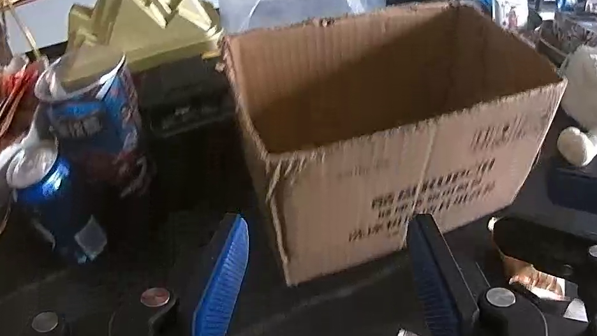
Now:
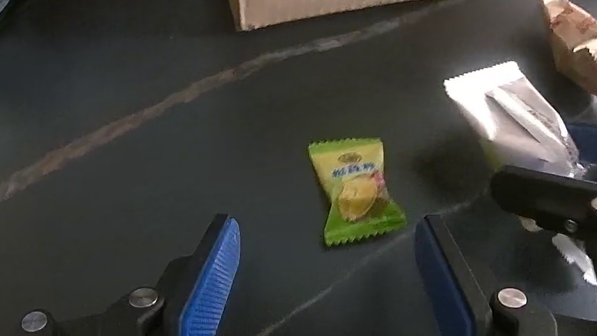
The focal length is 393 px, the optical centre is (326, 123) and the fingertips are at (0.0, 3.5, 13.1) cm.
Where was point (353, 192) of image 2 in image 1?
out of view
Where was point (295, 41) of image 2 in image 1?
[323, 290]
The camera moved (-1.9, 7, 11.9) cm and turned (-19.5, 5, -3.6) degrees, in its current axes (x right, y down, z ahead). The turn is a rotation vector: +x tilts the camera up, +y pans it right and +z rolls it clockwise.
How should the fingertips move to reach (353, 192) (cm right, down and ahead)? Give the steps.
Same point in image 1: out of view, so can't triangulate
Estimated depth ≈ 14.8 cm
Right of the camera = (x - centre x) × depth / focal length = (353 - 326) × 14.8 / 393 = 1.0 cm
Down from the camera = (y - centre y) × depth / focal length = (192 - 123) × 14.8 / 393 = 2.6 cm
Offset = (right, down, depth) - fingertips = (1.0, 2.6, 14.8) - (0.0, 3.5, 13.1) = (1.0, -0.9, 1.7) cm
Between the fingers? no
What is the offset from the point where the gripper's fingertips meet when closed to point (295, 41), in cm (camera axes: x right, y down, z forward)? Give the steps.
Same point in image 1: (323, 290)
Lens distortion: too large to triangulate
Estimated depth ≈ 20.0 cm
Right of the camera = (x - centre x) × depth / focal length = (295 - 326) × 20.0 / 393 = -1.6 cm
Down from the camera = (y - centre y) × depth / focal length = (41 - 123) × 20.0 / 393 = -4.2 cm
Offset = (right, down, depth) - fingertips = (-1.6, -4.2, 20.0) - (0.0, 3.5, 13.1) = (-1.6, -7.7, 6.9) cm
Between the fingers? no
